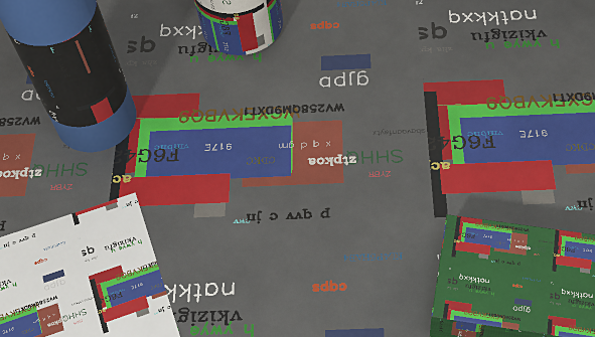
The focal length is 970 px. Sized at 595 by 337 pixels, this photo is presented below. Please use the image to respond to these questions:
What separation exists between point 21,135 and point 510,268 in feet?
1.54

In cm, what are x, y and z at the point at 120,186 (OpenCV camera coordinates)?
(-15.9, 1.6, 87.9)

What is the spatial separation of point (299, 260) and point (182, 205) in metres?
0.12

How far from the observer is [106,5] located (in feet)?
3.29

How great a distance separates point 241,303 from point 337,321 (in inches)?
3.24

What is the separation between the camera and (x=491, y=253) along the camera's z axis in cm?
76.8

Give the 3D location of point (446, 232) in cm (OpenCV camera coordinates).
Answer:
(12.0, 5.2, 78.1)

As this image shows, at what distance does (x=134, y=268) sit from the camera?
831 mm

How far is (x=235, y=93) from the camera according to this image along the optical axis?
0.93m

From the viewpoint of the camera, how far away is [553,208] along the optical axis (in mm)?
831

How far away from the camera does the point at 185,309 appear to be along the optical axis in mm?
806

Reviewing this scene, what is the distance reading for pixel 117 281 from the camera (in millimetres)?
826

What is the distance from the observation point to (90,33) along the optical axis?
0.79 m

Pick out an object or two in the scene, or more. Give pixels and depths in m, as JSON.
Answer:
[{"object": "box", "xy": [538, 290], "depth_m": 0.747}]
